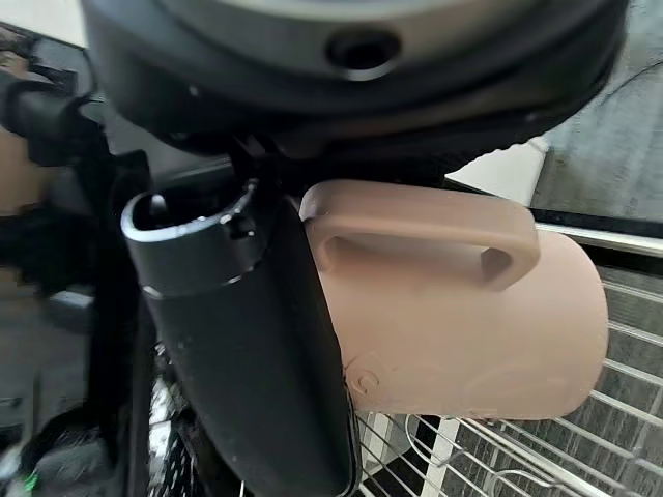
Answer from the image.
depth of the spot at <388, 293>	0.099 m.
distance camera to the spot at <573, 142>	0.528 m.
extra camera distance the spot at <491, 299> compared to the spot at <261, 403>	0.029 m.
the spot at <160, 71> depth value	0.044 m.
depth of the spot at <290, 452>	0.080 m.
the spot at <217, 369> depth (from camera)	0.069 m.
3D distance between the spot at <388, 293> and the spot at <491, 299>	0.034 m.
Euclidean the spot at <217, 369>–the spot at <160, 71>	0.057 m.
